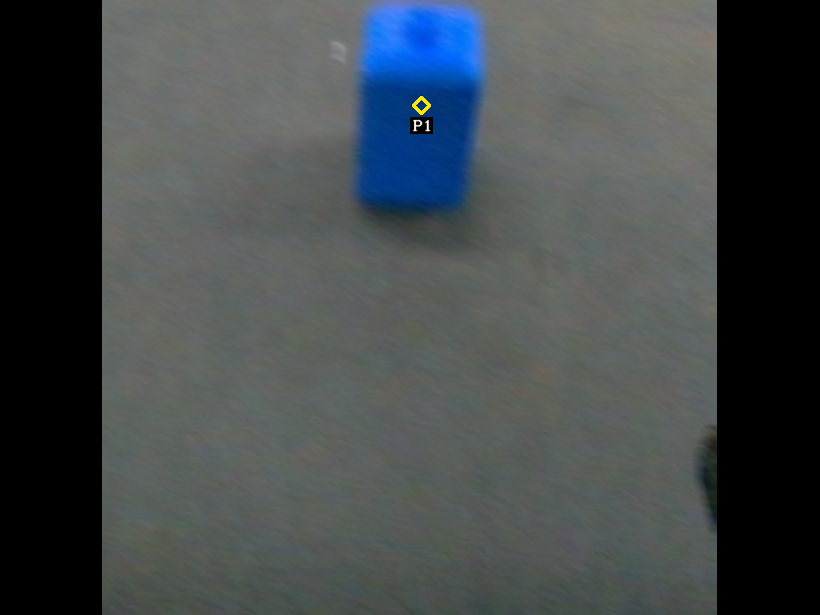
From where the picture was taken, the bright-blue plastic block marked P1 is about 12.6 inches away.
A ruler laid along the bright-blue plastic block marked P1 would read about 3.3 inches.
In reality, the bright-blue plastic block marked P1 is 1.7 inches wide.
